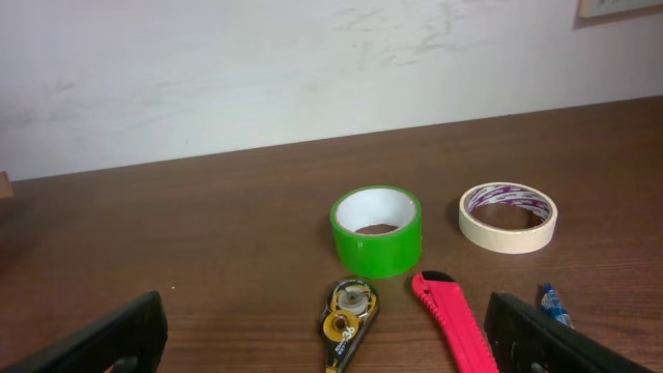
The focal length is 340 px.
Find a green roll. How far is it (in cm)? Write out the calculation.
Location: (378, 208)
Edges: (376, 185), (376, 278)
Apparent size = 278 - 185 = 93 px
Real size ≈ 9.9 cm
Distance = focal length × real size / apparent size = 340 × 9.9 / 93 = 36.2 cm
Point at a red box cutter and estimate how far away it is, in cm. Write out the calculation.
Location: (436, 288)
Edges: (443, 331), (472, 315)
Apparent size = √((472 - 443)² + (331 - 315)²) = 33 px
Real size ≈ 2.6 cm
Distance = focal length × real size / apparent size = 340 × 2.6 / 33 = 26.8 cm
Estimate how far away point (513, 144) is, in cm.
49.6
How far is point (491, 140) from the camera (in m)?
0.517
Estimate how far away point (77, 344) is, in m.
0.063
